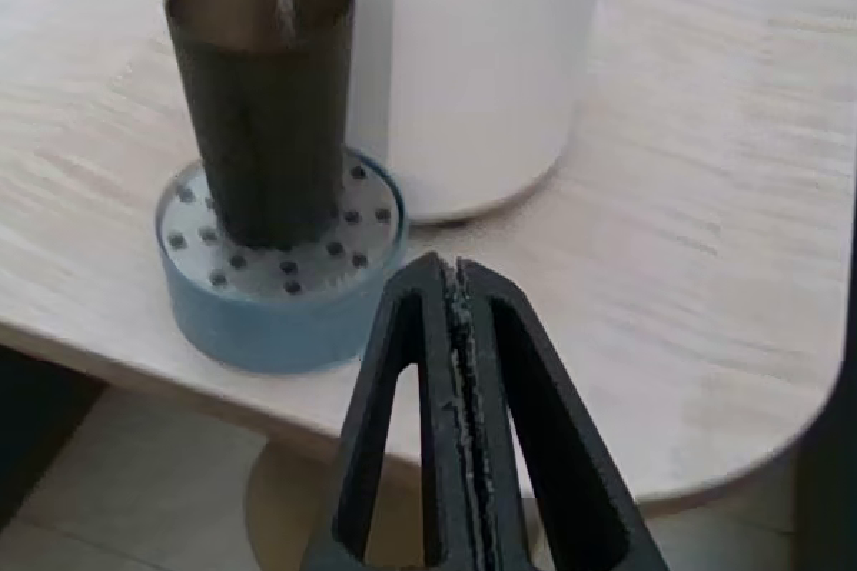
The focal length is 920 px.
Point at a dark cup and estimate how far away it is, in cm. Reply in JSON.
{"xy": [262, 70], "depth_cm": 35.4}
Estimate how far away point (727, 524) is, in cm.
123.9
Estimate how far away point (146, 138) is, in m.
0.570
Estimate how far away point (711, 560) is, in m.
1.207
